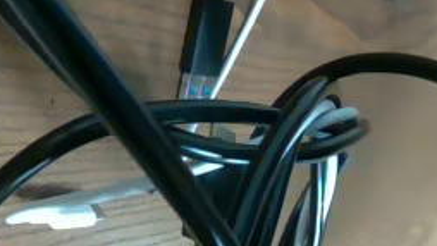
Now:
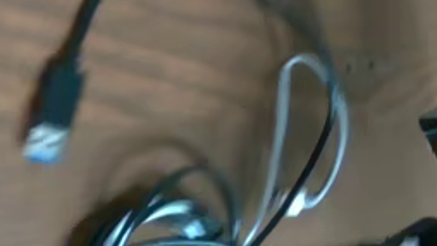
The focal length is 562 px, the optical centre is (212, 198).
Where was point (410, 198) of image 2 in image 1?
[375, 166]
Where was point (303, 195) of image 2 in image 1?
hidden
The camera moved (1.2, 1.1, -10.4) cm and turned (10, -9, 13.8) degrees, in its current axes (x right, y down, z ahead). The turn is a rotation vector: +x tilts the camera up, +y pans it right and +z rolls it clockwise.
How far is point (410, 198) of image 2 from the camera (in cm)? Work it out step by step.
Match in image 1: (375, 166)
Lens distortion: small
With the camera's turn undone = (375, 166) rotated by (-10, 9, -13.8) degrees = (474, 213)
Disparity in x = 474 - 410 = 64 px
Pixels from centre = 474 - 212 = 262 px
Depth = (focal length * move right - pixels from centre * move ahead) / disparity = (562 * 1.2 - 262 * (-10.4)) / 64 = (674.4 - (-2724.8)) / 64 = 3399.2 / 64 = 53.1 cm
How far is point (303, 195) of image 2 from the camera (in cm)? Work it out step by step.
Match in image 1: hidden, so can't triangulate
Estimated depth ~ 38.6 cm
